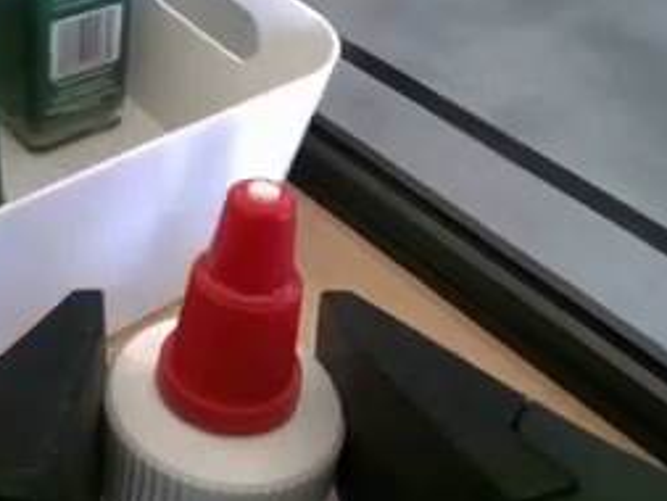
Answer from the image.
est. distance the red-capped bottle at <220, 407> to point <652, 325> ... 1570 millimetres.
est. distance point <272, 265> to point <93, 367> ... 20 millimetres.
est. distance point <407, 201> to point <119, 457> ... 228 millimetres.
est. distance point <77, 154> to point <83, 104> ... 20 millimetres.
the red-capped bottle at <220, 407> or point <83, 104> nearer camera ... The red-capped bottle at <220, 407>.
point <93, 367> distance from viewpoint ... 82 millimetres.
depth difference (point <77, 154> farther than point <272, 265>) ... 221 millimetres.
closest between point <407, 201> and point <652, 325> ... Point <407, 201>.
